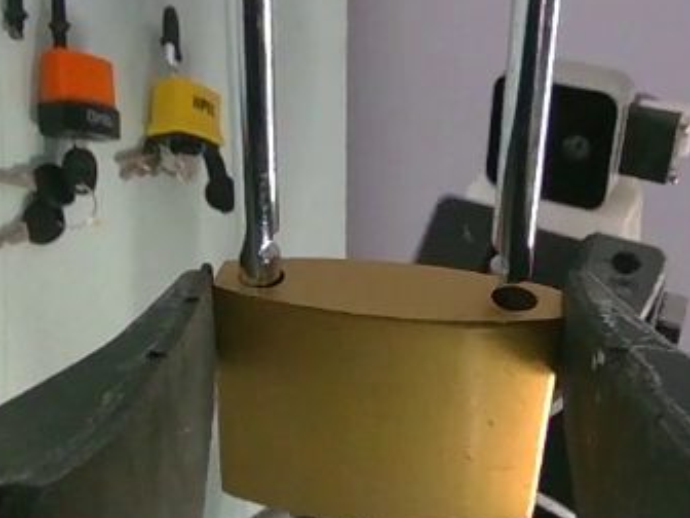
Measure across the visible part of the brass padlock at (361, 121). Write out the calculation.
Physical span: about 4.4 cm
Edge pixels: (240, 120), (546, 123)
Span in the image = sqrt((546 - 240)^2 + (123 - 120)^2) = 306 px
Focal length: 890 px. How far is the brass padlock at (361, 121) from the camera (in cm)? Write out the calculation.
Distance = focal length * physical span / span in the image = 890 * 4.4 / 306 = 12.8 cm
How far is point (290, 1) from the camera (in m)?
0.706
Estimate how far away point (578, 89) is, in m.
0.276
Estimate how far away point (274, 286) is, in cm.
13.9
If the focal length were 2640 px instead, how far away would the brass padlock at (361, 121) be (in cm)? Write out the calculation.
Distance = focal length * physical span / span in the image = 2640 * 4.4 / 306 = 38.0 cm
